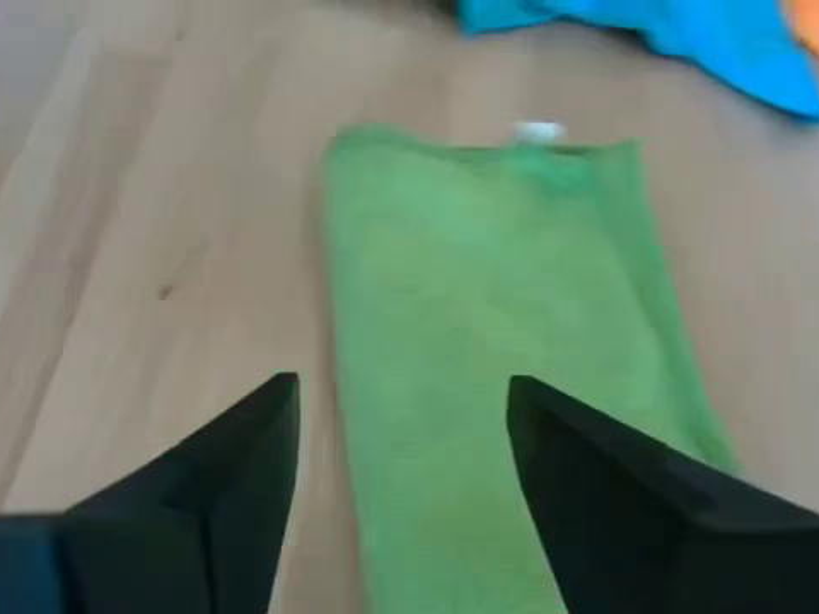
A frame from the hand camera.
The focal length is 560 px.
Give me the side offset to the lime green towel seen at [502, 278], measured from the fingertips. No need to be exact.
5 cm to the right
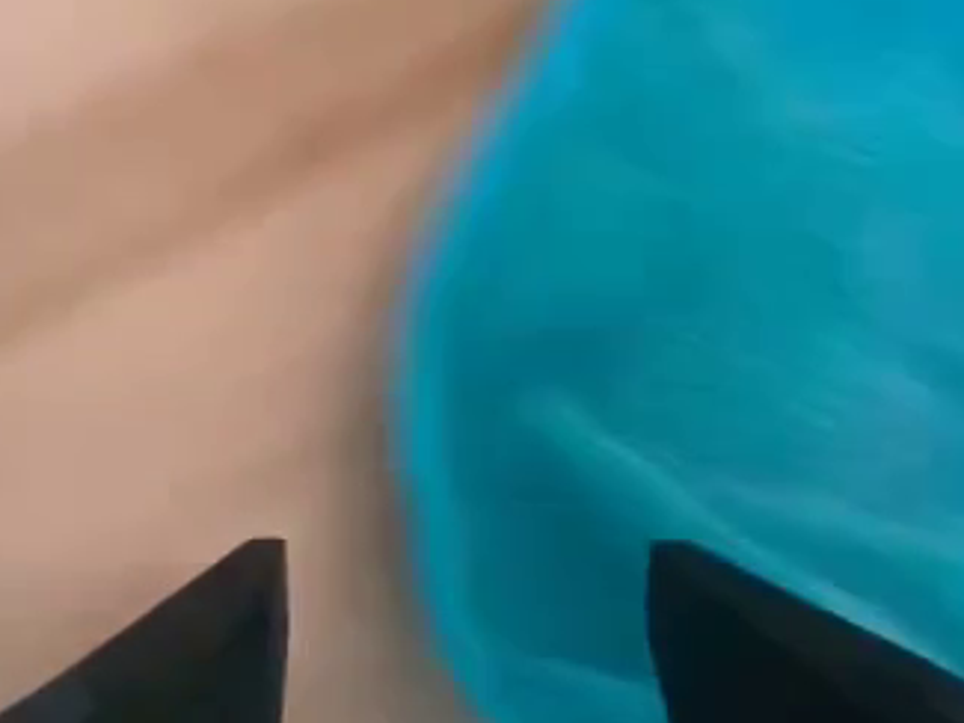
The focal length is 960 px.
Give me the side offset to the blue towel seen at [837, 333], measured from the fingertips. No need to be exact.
8 cm to the right
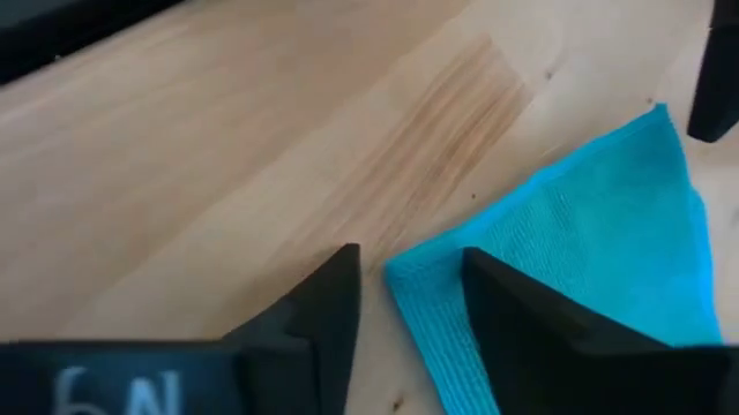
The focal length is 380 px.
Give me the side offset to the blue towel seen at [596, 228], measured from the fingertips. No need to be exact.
7 cm to the right
